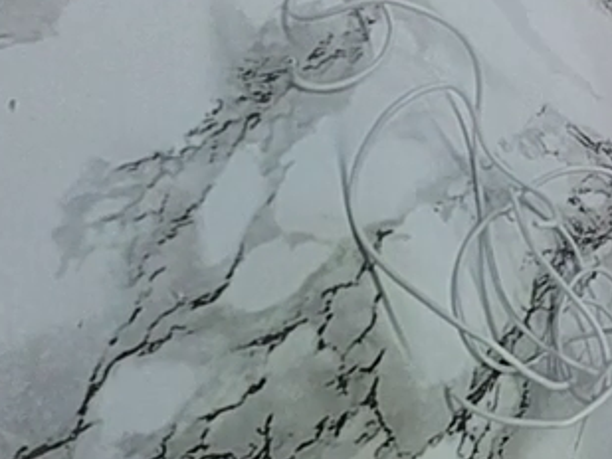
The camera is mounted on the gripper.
[request] Out of the spot at (375, 34) and the spot at (258, 84), which is closer in?
[reply] It's the spot at (258, 84).
[request] Give me the depth of the spot at (561, 325).
[reply] I'd say 19.5 cm.
[request] How much greater is the camera distance to the spot at (450, 422) than to the spot at (109, 378)?
[reply] Around 4.3 cm deeper.
